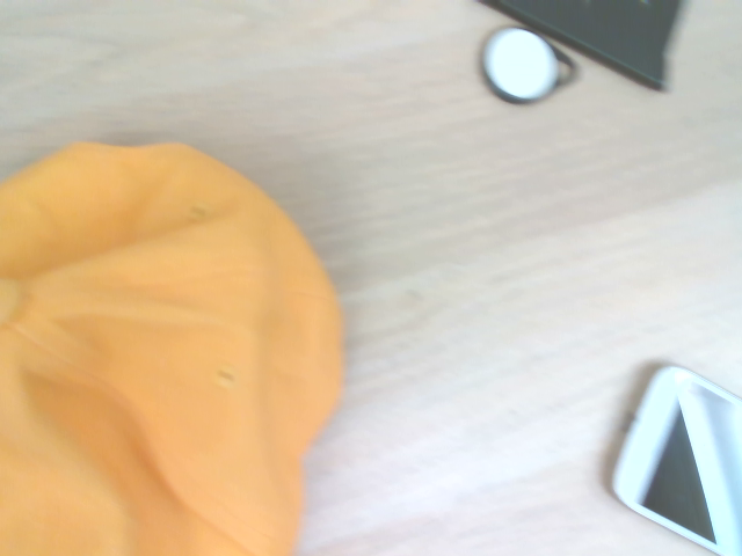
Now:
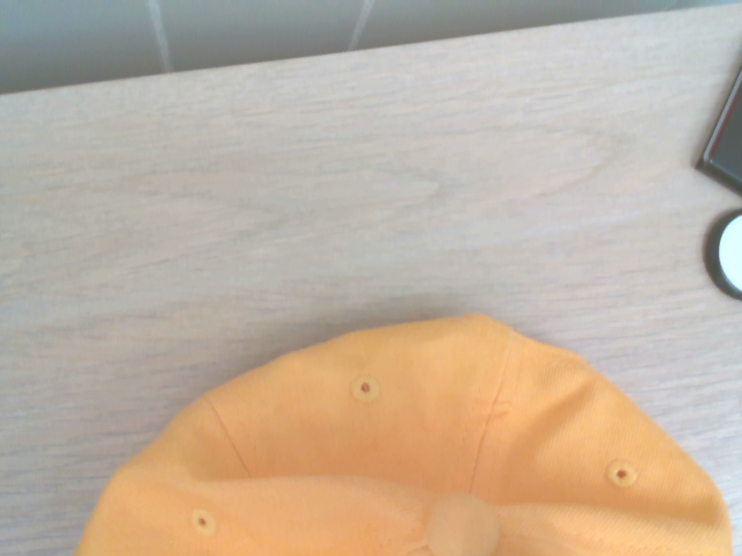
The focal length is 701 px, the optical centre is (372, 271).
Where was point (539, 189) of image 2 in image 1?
[339, 19]
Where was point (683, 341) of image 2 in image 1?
[467, 140]
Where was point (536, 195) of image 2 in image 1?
[336, 24]
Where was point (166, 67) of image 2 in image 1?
out of view
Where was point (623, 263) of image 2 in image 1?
[414, 78]
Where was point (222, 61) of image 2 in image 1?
out of view
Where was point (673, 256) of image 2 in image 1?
[456, 71]
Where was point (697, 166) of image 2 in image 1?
out of view
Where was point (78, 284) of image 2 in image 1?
out of view
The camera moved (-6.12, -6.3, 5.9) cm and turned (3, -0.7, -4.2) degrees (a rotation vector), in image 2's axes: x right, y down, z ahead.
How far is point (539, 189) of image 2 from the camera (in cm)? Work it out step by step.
In image 1: (339, 19)
Lens distortion: small
Corrected for the turn = (339, 19) rotated by (-3, 0.7, 4.2) degrees = (365, 58)
Shift in x = 365 − 539 = -174 px
Pixels from centre = 365 − 372 = -7 px
Depth = (focal length × move right − pixels from centre × move ahead) / shift = (701 × (-6.12) − (-7) × 5.9) / (-174) = (-4290.12 − (-41.3)) / (-174) = -4248.82 / (-174) = 24.4 cm
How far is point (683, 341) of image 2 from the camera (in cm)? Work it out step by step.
In image 1: (467, 140)
Lens distortion: small
Corrected for the turn = (467, 140) rotated by (-3, 0.7, 4.2) degrees = (483, 185)
Shift in x = 483 − 683 = -200 px
Pixels from centre = 483 − 372 = 111 px
Depth = (focal length × move right − pixels from centre × move ahead) / shift = (701 × (-6.12) − 111 × 5.9) / (-200) = (-4290.12 − 654.9) / (-200) = -4945.02 / (-200) = 24.7 cm
